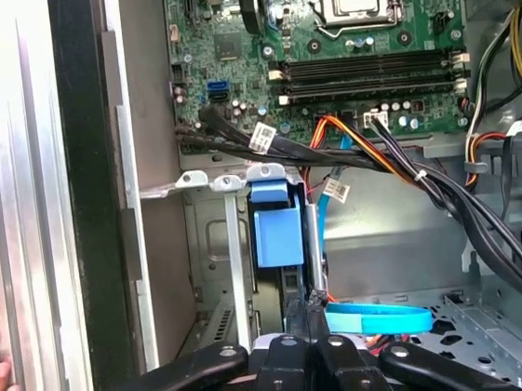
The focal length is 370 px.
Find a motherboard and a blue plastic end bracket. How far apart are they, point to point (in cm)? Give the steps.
Motherboard: at (287, 34), depth ~ 30.4 cm
Blue plastic end bracket: at (350, 318), depth ~ 16.6 cm
Offset in the image plane ~ 18.2 cm
Depth offset = 30.4 - 16.6 = 13.8 cm
Distance = sqrt(offset in the image plane**2 + depth offset**2) = sqrt(18.2**2 + 13.8**2) = 22.8 cm
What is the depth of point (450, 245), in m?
0.332
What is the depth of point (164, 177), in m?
0.267
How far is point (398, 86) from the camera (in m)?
0.299
